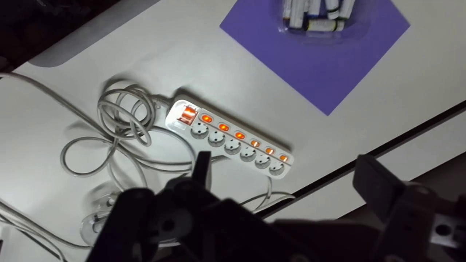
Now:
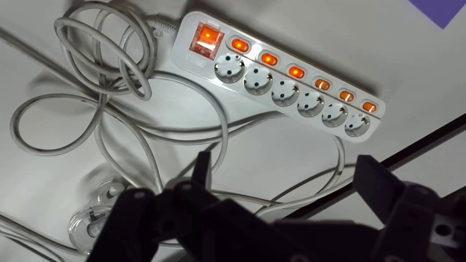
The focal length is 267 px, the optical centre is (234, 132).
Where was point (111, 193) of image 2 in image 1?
[110, 202]
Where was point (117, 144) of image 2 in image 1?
[118, 169]
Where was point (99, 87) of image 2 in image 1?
[115, 134]
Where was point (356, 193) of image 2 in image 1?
[279, 211]
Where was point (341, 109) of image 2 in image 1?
[268, 157]
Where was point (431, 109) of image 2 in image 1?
[325, 160]
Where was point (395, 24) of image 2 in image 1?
[300, 110]
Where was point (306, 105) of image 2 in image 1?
[246, 154]
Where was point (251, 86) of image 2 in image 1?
[212, 140]
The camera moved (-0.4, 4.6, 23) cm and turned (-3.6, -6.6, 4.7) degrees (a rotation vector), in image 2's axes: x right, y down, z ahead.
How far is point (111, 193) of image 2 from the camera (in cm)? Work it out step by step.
Same point in image 1: (110, 202)
Lens distortion: small
Corrected for the turn = (110, 202) rotated by (3.6, 6.6, -4.7) degrees = (152, 190)
Parallax in x = 152 - 111 = 41 px
Pixels from centre = 152 - 234 = -82 px
Depth = (focal length * move right - pixels from centre * move ahead) / parallax = (267 * (-0.4) - (-82) * 23) / 41 = (-106.8 - (-1886)) / 41 = 1779.2 / 41 = 43.4 cm
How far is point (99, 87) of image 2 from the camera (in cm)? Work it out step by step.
Same point in image 1: (115, 134)
Lens distortion: small
Corrected for the turn = (115, 134) rotated by (3.6, 6.6, -4.7) degrees = (150, 126)
Parallax in x = 150 - 99 = 51 px
Pixels from centre = 150 - 234 = -84 px
Depth = (focal length * move right - pixels from centre * move ahead) / parallax = (267 * (-0.4) - (-84) * 23) / 51 = (-106.8 - (-1932)) / 51 = 1825.2 / 51 = 35.8 cm
